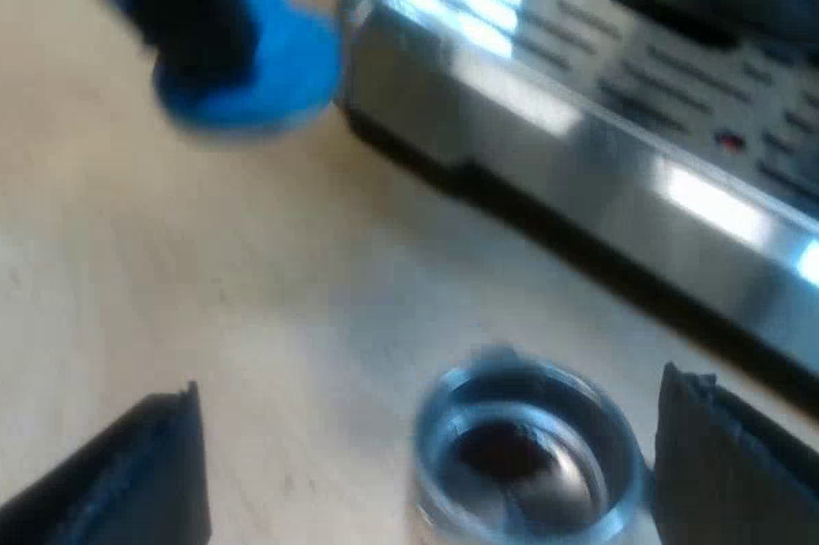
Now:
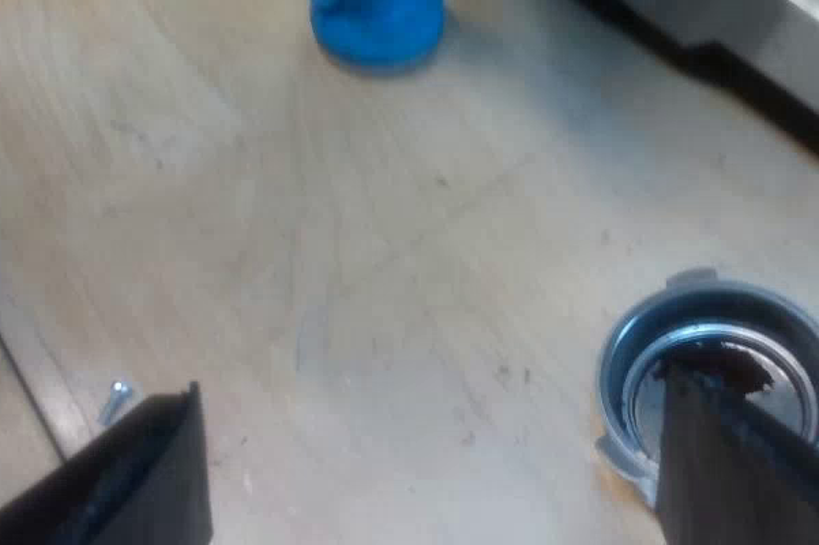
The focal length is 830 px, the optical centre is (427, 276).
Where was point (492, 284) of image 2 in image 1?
[275, 396]
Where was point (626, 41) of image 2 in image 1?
[400, 173]
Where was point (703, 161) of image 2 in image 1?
[476, 270]
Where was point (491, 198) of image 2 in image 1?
[274, 314]
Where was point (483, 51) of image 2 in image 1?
[266, 185]
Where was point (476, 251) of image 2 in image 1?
[258, 365]
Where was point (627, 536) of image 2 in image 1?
out of view
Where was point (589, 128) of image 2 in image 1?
[369, 247]
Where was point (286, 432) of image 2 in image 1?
out of view
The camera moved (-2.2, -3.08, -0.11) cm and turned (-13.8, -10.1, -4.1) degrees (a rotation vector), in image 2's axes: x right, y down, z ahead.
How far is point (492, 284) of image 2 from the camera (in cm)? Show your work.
Match in image 1: (275, 396)
Lens distortion: small
Without the rotation = (275, 396) rotated by (13.8, 10.1, 4.1) degrees = (423, 189)
Parallax in y = 189 - 284 = -95 px
Pixels from centre = 189 - 276 = -87 px
Depth = (focal length * move down - pixels from centre * move ahead) / parallax = (830 * (-3.08) - (-87) * (-0.11)) / (-95) = (-2556.4 - 9.57) / (-95) = -2565.97 / (-95) = 27.0 cm
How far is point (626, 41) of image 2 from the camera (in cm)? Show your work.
Match in image 1: (400, 173)
Lens distortion: small
Without the rotation = (400, 173) rotated by (13.8, 10.1, 4.1) degrees = (566, -40)
Parallax in y = -40 - 41 = -81 px
Pixels from centre = -40 - 276 = -316 px
Depth = (focal length * move down - pixels from centre * move ahead) / parallax = (830 * (-3.08) - (-316) * (-0.11)) / (-81) = (-2556.4 - 34.76) / (-81) = -2591.16 / (-81) = 32.0 cm
